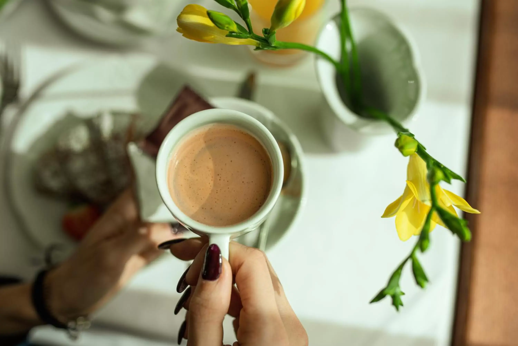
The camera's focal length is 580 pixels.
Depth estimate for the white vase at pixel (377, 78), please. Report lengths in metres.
0.500 m or so.
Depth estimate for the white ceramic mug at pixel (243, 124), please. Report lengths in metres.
0.404 m or so.
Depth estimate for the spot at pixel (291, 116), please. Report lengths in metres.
0.556 m or so.
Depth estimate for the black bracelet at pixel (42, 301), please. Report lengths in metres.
0.546 m or so.
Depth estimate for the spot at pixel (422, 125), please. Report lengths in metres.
0.542 m or so.
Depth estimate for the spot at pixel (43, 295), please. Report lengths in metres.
0.546 m or so.
